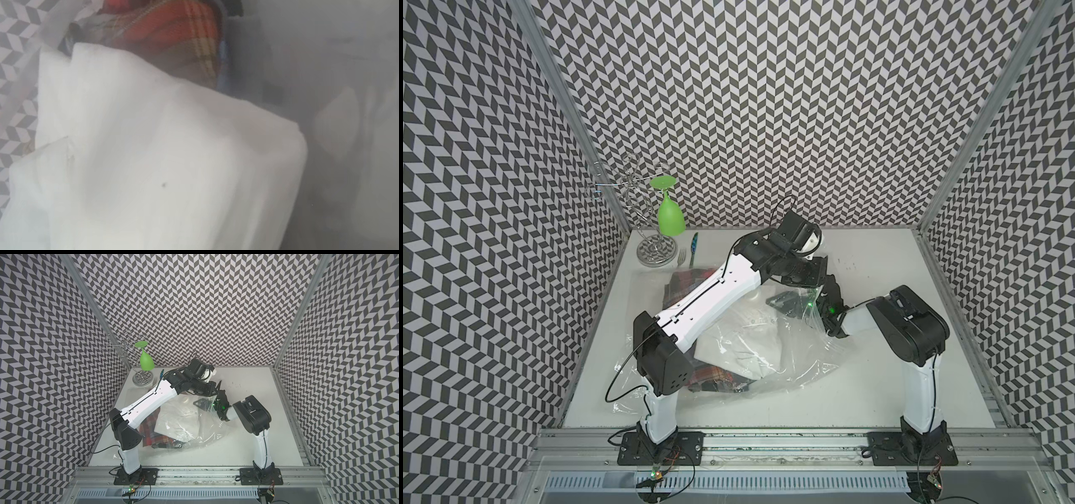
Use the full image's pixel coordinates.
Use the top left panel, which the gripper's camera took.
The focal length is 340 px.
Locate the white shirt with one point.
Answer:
(165,188)

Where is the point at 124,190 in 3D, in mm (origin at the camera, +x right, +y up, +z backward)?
(-27, -21, -118)

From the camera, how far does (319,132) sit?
134 millimetres

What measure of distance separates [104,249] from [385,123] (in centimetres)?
10.0

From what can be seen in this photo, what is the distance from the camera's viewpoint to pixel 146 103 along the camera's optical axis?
0.390 feet

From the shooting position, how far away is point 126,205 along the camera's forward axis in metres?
0.116

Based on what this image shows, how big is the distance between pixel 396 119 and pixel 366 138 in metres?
0.011

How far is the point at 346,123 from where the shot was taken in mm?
125

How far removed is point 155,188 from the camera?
10.3cm

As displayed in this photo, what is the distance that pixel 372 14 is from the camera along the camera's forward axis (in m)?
0.121

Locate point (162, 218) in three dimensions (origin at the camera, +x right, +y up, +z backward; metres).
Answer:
(-0.011, -0.023, -0.094)

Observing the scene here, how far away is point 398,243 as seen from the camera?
0.351ft

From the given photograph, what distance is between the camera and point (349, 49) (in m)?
0.127
